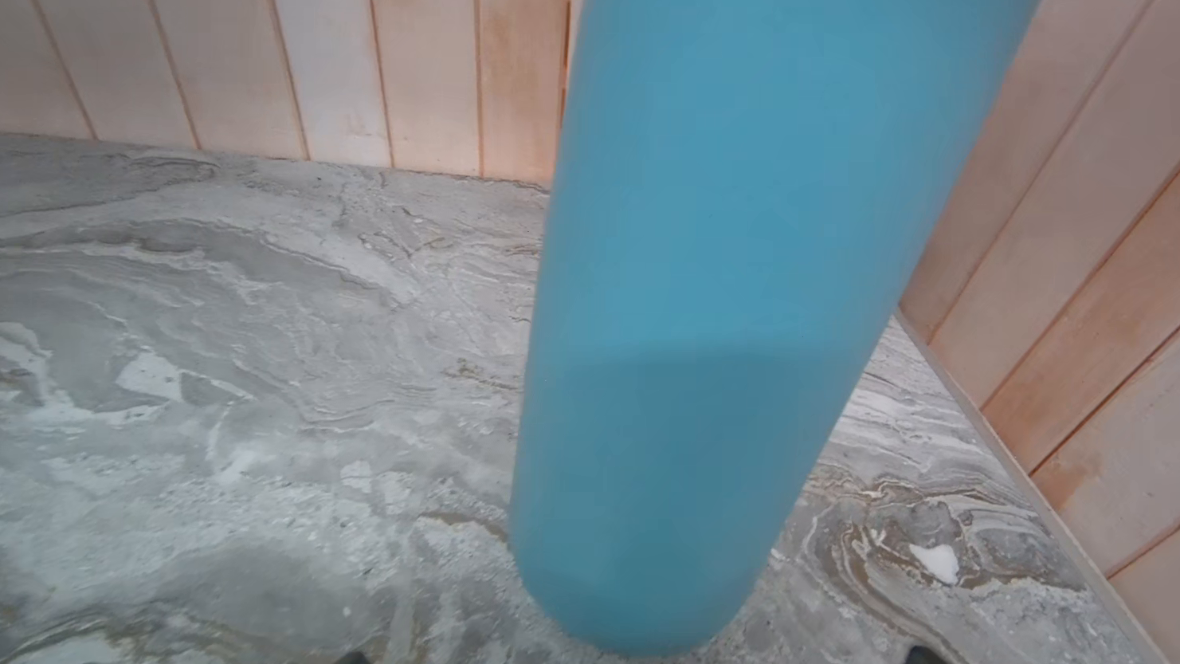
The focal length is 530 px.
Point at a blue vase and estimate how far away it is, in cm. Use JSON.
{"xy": [795, 49], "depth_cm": 7.5}
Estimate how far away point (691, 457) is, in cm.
12.1
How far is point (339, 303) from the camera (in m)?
0.293
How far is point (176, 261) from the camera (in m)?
0.296
